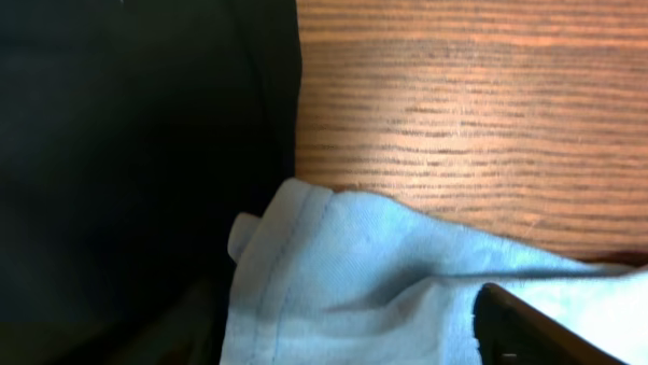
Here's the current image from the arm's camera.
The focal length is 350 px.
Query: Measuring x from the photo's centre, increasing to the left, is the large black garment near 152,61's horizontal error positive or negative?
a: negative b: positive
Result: b
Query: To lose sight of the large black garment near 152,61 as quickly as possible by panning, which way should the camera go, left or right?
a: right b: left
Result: a
